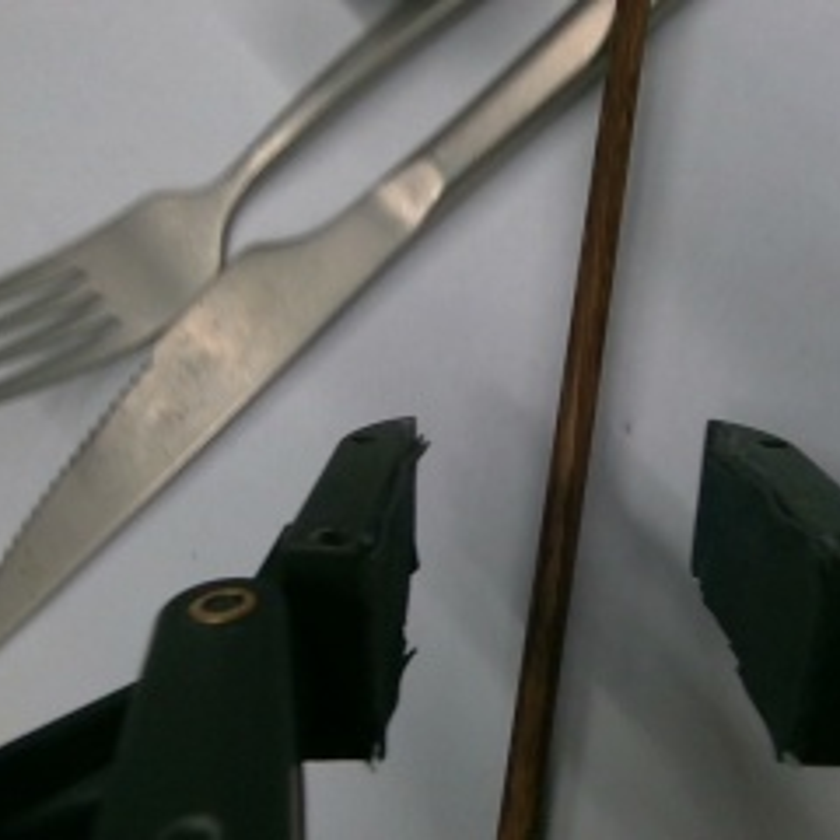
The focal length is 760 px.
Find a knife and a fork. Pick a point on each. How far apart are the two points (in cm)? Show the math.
Knife: at (288, 285), depth ~ 13.2 cm
Fork: at (82, 306), depth ~ 13.8 cm
Offset in the image plane ~ 4.0 cm
Depth offset = 13.8 - 13.2 = 0.6 cm
Total distance = sqrt(offset in the image plane**2 + depth offset**2) = sqrt(4.0**2 + 0.6**2) = 4.0 cm
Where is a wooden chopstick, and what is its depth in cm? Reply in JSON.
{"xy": [540, 656], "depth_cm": 12.1}
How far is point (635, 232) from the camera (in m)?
0.128
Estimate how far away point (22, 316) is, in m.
0.140
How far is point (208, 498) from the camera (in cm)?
13.2
